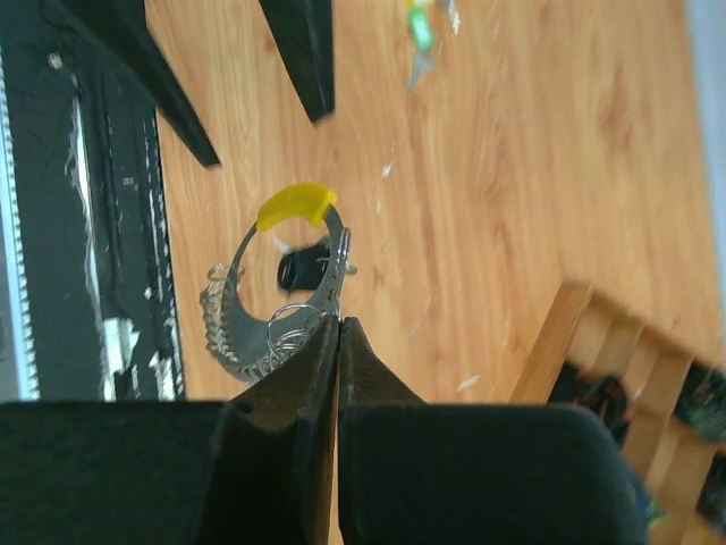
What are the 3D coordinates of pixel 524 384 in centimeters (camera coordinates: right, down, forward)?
(19.0, 13.2, 50.5)

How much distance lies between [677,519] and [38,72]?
83.2 centimetres

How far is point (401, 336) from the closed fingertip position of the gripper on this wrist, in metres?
0.336

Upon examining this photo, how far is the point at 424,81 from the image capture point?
1.634 ft

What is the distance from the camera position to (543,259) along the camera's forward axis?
534 millimetres

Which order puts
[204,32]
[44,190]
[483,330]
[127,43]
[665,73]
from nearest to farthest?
[127,43] < [44,190] < [204,32] < [483,330] < [665,73]

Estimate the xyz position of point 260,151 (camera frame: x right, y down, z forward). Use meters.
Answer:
(-0.100, -0.118, 0.442)

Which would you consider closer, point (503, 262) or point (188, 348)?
point (188, 348)

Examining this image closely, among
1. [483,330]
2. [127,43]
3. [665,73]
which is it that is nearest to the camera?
[127,43]

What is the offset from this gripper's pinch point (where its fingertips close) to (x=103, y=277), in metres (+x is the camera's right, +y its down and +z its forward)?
(-0.225, -0.012, 0.248)

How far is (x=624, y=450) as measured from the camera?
53.0 centimetres

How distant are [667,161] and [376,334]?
47.5 centimetres

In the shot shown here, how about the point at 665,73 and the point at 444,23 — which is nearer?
the point at 444,23

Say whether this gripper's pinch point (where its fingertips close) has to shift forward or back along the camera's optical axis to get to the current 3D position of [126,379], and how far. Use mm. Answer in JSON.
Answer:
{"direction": "forward", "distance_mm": 251}

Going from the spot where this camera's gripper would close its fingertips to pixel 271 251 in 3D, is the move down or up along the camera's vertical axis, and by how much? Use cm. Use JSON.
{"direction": "up", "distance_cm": 3.8}

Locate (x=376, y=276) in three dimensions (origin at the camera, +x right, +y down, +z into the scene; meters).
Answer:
(0.018, 0.007, 0.472)

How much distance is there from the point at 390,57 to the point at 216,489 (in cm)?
52.2

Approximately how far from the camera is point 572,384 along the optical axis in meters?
0.464

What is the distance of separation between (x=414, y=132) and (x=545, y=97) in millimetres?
187

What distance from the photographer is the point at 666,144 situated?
0.598m

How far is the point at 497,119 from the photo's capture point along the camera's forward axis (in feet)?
1.716

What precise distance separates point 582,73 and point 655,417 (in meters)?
0.438

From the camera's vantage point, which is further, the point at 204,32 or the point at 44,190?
the point at 204,32

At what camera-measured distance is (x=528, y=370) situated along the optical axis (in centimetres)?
51.1

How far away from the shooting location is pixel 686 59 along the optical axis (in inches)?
24.22

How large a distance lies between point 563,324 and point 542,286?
0.053 metres

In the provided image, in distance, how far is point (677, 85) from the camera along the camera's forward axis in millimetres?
608
